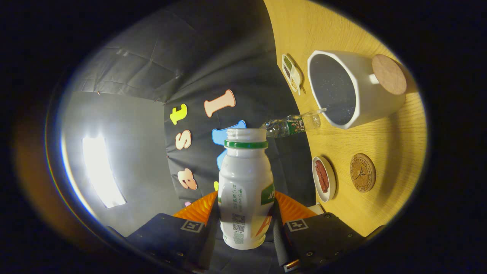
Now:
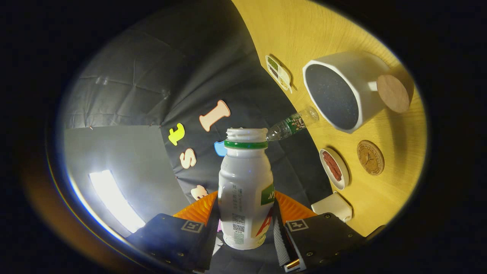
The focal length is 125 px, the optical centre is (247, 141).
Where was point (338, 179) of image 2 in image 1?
[325, 190]
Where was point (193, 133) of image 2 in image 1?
[194, 116]
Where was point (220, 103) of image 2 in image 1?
[228, 92]
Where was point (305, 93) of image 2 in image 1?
[311, 96]
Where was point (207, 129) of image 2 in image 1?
[209, 115]
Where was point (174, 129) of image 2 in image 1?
[177, 109]
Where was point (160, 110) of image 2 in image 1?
[168, 88]
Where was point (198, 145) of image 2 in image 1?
[196, 128]
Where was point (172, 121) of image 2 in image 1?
[177, 101]
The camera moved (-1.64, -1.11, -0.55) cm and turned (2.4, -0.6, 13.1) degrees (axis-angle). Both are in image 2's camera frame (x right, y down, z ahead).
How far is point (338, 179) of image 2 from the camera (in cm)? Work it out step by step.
Match in image 1: (325, 190)
Lens distortion: too large to triangulate
Depth by eye: about 31.8 cm
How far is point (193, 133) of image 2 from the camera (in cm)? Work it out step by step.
Match in image 1: (194, 116)
Lens distortion: too large to triangulate
Depth by eye: about 104.5 cm
